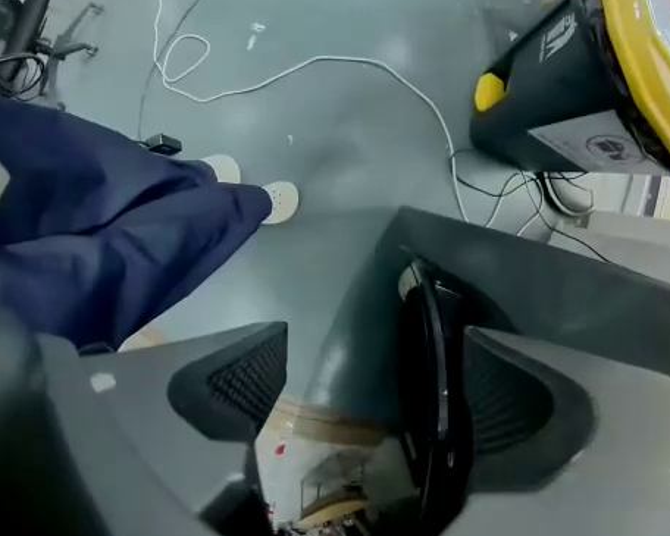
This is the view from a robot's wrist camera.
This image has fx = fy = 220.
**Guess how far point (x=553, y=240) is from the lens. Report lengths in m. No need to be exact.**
0.56 m

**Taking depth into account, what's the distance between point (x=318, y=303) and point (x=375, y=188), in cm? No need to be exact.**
41 cm

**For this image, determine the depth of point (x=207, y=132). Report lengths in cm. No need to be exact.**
61 cm

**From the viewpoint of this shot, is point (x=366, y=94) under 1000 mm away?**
yep

